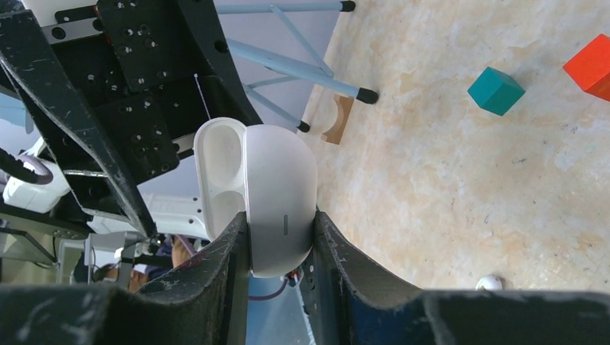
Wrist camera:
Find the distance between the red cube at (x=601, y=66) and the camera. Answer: The red cube at (x=601, y=66) appears at a camera distance of 20.1cm.
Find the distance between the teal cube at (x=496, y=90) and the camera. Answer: The teal cube at (x=496, y=90) appears at a camera distance of 26.6cm.
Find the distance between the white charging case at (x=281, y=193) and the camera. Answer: The white charging case at (x=281, y=193) appears at a camera distance of 11.7cm.
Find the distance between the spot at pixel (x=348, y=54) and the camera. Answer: The spot at pixel (x=348, y=54) appears at a camera distance of 59.5cm.
